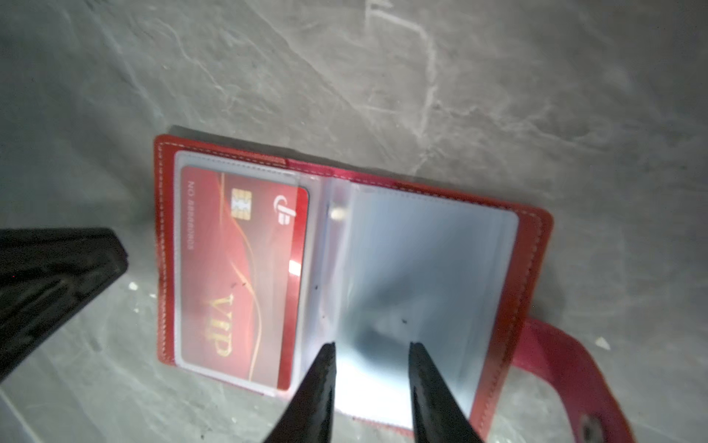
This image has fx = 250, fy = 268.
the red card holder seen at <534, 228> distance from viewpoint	3.6 inches
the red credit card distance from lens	4.1 inches
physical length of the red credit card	3.6 inches
